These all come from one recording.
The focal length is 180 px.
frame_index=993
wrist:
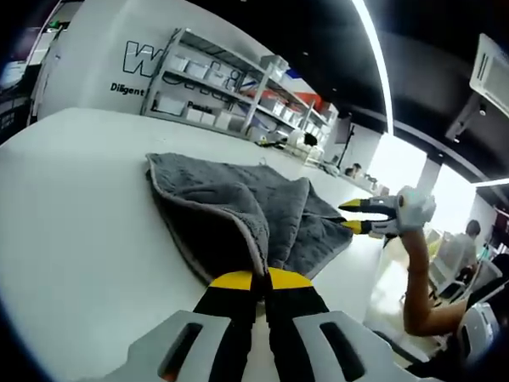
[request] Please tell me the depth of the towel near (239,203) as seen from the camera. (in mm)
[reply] Close to 179 mm.
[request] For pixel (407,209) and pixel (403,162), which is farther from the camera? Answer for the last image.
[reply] Pixel (403,162), by depth.
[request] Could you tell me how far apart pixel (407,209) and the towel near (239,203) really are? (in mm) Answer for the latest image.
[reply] Around 278 mm, point to point.
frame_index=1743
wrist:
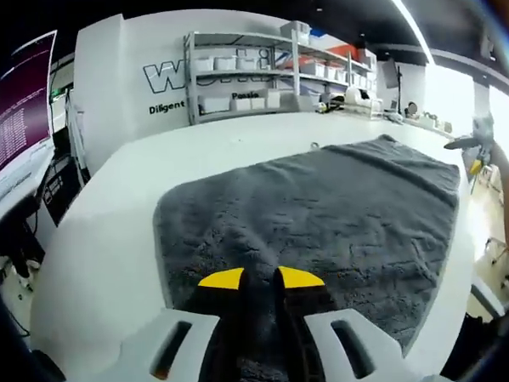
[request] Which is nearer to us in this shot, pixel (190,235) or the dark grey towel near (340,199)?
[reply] It's pixel (190,235).
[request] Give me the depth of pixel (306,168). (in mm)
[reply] That's 298 mm.
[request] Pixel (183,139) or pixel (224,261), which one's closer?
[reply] Closer: pixel (224,261)
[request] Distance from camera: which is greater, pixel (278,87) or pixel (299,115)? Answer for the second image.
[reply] The farther one is pixel (278,87).
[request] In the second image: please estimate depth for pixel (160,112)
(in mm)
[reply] The camera is 2143 mm from pixel (160,112).
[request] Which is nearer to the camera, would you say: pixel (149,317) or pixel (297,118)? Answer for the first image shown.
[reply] It's pixel (149,317).
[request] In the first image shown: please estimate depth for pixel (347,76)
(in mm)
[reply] The camera is 2929 mm from pixel (347,76).
